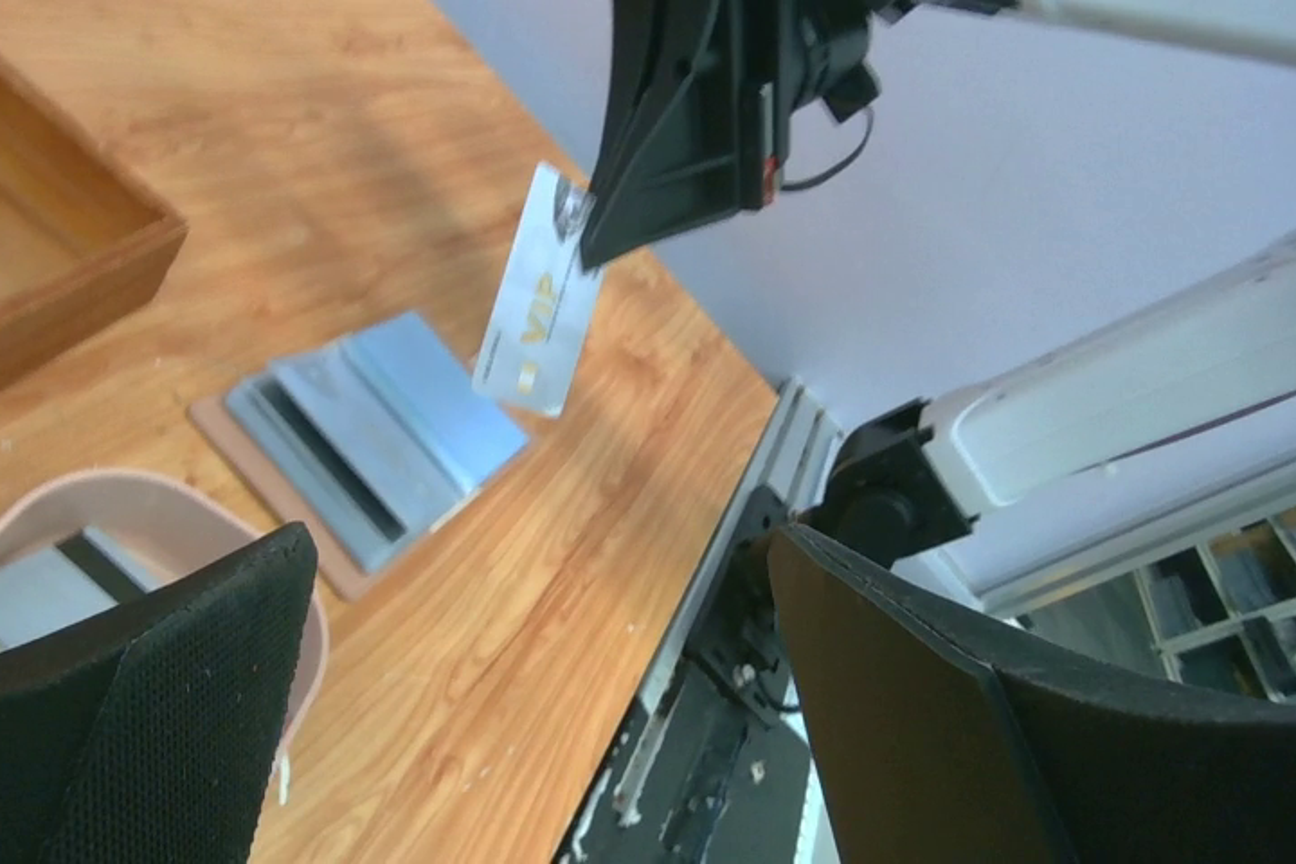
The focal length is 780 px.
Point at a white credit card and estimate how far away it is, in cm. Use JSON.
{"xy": [548, 292], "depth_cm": 29.2}
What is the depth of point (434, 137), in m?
0.565
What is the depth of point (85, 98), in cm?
36.9
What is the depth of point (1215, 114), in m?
0.552
